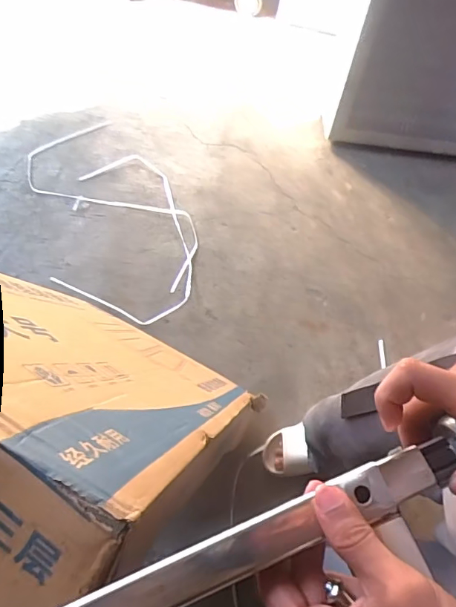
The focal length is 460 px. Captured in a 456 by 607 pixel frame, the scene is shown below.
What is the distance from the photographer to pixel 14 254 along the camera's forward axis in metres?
1.479

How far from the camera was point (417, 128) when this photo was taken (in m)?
1.746

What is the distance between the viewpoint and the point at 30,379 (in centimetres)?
45.1

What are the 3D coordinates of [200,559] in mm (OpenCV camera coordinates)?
(-15, 139, 250)

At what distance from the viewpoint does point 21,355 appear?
0.498 m

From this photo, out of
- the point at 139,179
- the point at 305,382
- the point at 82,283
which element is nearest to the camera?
the point at 305,382

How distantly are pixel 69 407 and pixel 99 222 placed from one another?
1188mm

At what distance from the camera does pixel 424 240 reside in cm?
160.5

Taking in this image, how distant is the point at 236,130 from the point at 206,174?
0.208m

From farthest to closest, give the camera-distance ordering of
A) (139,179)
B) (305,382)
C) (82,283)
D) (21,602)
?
(139,179)
(82,283)
(305,382)
(21,602)

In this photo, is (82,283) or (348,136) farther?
(348,136)

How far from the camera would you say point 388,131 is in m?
1.756

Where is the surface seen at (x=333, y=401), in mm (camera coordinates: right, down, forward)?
(150, 140, 661)

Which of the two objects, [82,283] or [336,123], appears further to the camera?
[336,123]

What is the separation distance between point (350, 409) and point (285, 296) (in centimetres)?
88.5

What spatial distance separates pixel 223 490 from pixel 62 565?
2.877 feet

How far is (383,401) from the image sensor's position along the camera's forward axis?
28.5cm

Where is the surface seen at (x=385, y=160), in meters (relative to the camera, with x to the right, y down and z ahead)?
(0.611, -0.556, 1.794)

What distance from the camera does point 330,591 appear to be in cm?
25.4

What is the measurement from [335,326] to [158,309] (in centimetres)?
54.3

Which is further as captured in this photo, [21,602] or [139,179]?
[139,179]

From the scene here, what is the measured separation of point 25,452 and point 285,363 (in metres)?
1.052

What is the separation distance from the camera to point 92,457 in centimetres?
36.1
